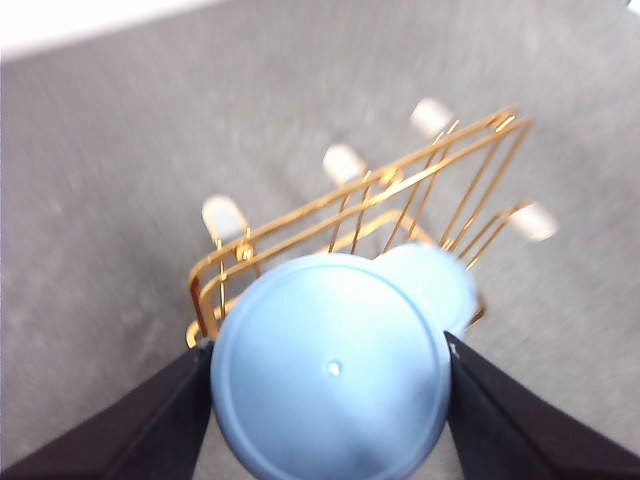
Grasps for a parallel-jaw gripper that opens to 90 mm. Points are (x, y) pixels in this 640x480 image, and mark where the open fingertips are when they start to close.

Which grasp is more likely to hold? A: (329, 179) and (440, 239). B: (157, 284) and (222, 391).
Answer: A

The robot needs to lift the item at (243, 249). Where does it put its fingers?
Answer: [[274, 207], [399, 261]]

